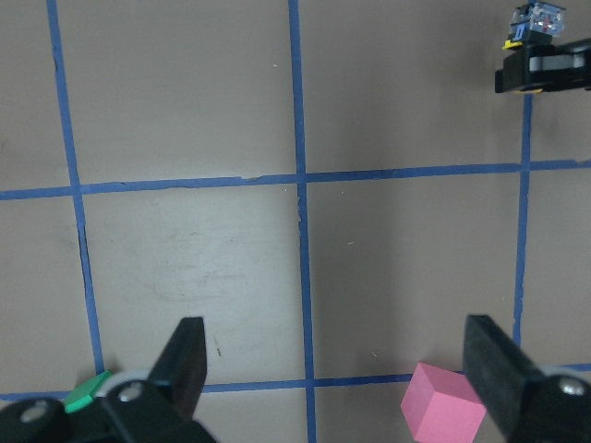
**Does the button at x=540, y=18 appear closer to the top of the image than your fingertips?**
Yes

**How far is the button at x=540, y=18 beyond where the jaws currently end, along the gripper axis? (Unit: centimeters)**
About 22.6cm

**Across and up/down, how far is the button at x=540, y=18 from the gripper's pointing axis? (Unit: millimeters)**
174mm to the right, then 158mm up

